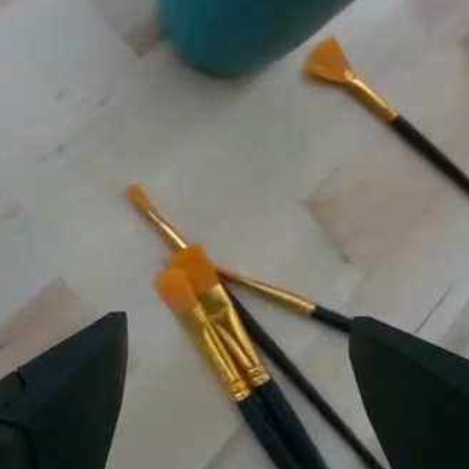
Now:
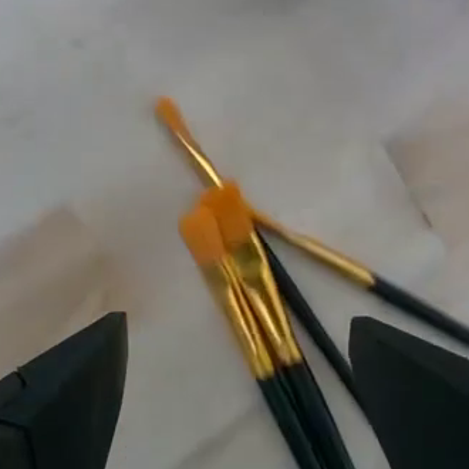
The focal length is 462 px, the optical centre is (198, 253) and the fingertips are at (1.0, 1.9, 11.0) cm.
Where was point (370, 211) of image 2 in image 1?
[302, 255]
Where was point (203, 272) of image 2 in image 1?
[180, 319]
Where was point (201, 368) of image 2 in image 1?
[188, 402]
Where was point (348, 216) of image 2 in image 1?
[287, 261]
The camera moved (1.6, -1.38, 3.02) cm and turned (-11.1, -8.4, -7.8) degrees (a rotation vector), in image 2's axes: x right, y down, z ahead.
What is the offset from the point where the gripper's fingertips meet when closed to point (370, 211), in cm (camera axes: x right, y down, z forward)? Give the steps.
In image 1: (302, 255)
Lens distortion: small
With the camera's turn undone = (302, 255) rotated by (11.1, 8.4, 7.8) degrees = (383, 183)
Disparity in y = 183 - 211 = -28 px
Pixels from centre = 183 - 253 = -70 px
Depth = (focal length · move down - pixels from centre · move ahead) / disparity = (462 · (-1.38) - (-70) · 3.02) / (-28) = (-637.56 - (-211.4)) / (-28) = -426.16 / (-28) = 15.2 cm
Right of the camera = (x - centre x) · depth / focal length = (370 - 198) · 15.2 / 462 = 5.7 cm
Down from the camera = (y - centre y) · depth / focal length = (211 - 253) · 15.2 / 462 = -1.4 cm
From the fingertips = (right, down, depth) - fingertips = (5.7, -1.4, 15.2) - (1.0, 1.9, 11.0) = (4.7, -3.3, 4.2) cm
Between the fingers? no
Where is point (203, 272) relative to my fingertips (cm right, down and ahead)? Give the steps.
In image 1: (180, 319)
Lens distortion: small
With the camera's turn undone = (180, 319) rotated by (11.1, 8.4, 7.8) degrees = (245, 231)
Disparity in x = 245 - 203 = 42 px
Pixels from centre = 245 - 198 = 47 px
Depth = (focal length · move right - pixels from centre · move ahead) / disparity = (462 · 1.6 - 47 · 3.02) / 42 = (739.2 - 141.94) / 42 = 597.26 / 42 = 14.2 cm
Right of the camera = (x - centre x) · depth / focal length = (203 - 198) · 14.2 / 462 = 0.2 cm
Down from the camera = (y - centre y) · depth / focal length = (272 - 253) · 14.2 / 462 = 0.6 cm
From the fingertips = (right, down, depth) - fingertips = (0.2, 0.6, 14.2) - (1.0, 1.9, 11.0) = (-0.8, -1.3, 3.2) cm
Between the fingers? no
